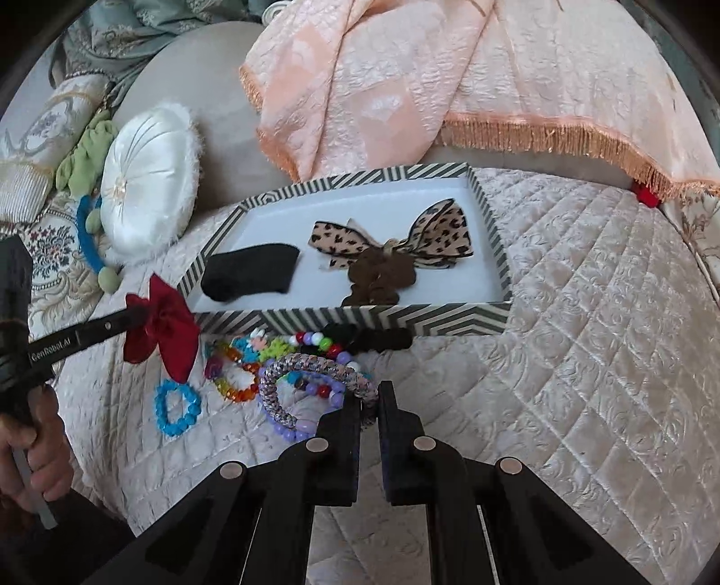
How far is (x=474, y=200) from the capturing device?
0.267 meters

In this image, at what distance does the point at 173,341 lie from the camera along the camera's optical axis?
6.39 inches

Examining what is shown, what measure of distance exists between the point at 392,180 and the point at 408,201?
1.60 inches

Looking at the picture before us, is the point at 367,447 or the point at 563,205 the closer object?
the point at 367,447

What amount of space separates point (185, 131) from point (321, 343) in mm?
541

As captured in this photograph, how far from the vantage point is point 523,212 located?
25.9 cm

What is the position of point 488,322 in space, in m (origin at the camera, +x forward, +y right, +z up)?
(0.172, 0.083, -0.002)

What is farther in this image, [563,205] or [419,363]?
[563,205]

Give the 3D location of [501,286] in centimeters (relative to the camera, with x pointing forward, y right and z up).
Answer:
(17.8, 9.9, 2.3)

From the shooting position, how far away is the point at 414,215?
293 mm

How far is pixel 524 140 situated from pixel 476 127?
0.234ft

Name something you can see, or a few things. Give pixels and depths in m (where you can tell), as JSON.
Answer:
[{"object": "bead bracelets", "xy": [270, 360]}, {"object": "striped tray", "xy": [356, 317], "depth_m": 0.186}, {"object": "bed", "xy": [585, 315], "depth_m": 0.168}]

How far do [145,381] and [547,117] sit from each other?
0.606 metres

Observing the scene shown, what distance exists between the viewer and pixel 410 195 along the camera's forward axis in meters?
0.322

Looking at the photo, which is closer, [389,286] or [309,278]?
[389,286]

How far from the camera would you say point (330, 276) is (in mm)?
259

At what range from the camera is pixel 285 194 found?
363 millimetres

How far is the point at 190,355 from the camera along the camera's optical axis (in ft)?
0.530
